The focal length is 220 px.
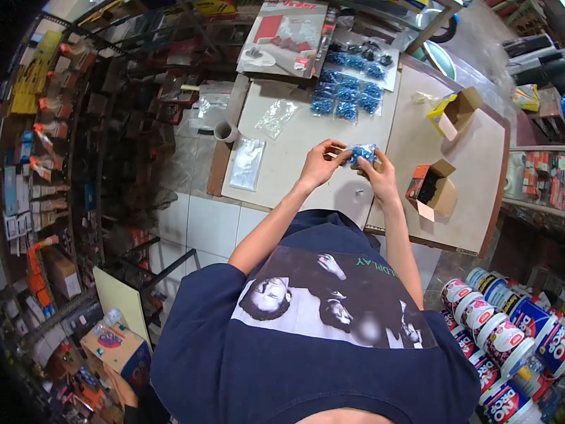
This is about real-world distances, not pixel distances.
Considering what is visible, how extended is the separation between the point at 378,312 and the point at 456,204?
2.176ft

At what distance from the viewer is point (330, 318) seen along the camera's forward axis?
0.212 metres

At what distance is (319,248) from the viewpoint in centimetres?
36.8

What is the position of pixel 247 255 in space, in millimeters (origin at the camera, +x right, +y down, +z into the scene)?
(-66, 80, 398)

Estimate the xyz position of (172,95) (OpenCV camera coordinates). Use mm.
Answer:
(-827, -839, 1275)

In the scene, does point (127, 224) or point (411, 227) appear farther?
point (127, 224)

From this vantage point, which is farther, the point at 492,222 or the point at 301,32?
the point at 492,222

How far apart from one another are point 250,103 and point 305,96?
0.170 m

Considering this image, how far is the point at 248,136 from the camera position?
0.632 metres

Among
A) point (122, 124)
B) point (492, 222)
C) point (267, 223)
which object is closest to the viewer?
point (267, 223)

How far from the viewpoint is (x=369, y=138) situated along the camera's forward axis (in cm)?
61.5

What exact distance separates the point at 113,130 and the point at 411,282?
6.516 feet

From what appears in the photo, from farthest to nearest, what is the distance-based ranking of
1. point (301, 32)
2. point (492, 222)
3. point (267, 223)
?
point (492, 222) > point (301, 32) > point (267, 223)

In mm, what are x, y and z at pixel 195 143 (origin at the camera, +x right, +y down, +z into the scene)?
(-626, -474, 1399)

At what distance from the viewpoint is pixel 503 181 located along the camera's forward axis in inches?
22.81

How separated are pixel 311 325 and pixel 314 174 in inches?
11.91

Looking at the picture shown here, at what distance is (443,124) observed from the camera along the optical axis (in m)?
0.480

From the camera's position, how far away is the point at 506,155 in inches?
21.61

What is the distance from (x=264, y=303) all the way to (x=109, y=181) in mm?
1766

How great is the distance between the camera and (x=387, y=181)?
1.376 ft

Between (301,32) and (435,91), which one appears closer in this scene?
(301,32)

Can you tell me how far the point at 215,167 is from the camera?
664 millimetres

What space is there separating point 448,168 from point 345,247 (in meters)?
0.464
